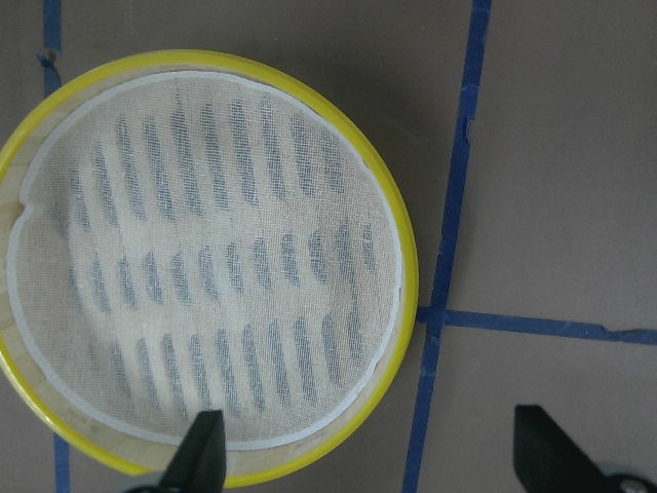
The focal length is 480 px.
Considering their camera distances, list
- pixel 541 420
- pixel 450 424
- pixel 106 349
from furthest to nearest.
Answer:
pixel 450 424 → pixel 106 349 → pixel 541 420

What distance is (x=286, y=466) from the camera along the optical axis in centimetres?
26.0

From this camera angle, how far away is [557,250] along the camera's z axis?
28.2 cm

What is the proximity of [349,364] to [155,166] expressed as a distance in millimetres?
154

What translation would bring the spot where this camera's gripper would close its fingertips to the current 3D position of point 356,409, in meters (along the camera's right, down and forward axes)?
(0.002, 0.030, 0.098)

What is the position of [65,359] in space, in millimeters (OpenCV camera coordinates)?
(-151, 65, 272)

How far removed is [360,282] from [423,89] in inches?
4.45

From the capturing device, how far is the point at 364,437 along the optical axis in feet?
1.030

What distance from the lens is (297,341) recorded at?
0.276m

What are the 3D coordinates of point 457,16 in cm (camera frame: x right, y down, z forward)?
(6.8, -12.4, 25.8)

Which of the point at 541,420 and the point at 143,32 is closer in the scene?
the point at 541,420

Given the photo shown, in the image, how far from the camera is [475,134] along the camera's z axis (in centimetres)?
27.0

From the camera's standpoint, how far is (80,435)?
0.255 m

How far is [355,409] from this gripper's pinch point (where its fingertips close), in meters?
0.102

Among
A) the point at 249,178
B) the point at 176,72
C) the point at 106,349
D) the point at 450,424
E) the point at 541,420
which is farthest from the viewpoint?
the point at 450,424

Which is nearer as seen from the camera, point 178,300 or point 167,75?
point 167,75

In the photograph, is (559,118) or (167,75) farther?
(559,118)

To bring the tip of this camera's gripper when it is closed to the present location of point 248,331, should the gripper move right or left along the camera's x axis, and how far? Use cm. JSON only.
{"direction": "left", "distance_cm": 5.9}

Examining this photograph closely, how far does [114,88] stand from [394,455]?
27.4 cm

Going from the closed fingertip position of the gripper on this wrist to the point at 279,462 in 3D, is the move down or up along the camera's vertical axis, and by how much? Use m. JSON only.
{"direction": "down", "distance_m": 0.062}

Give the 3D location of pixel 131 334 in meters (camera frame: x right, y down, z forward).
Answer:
(-0.116, 0.051, 0.278)

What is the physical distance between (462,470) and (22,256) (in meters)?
0.297

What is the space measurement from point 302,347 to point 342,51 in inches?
6.62

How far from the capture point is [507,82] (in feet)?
0.865

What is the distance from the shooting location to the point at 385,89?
0.267m

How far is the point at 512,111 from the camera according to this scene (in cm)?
26.7

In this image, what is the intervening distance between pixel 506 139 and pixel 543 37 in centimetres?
5.6
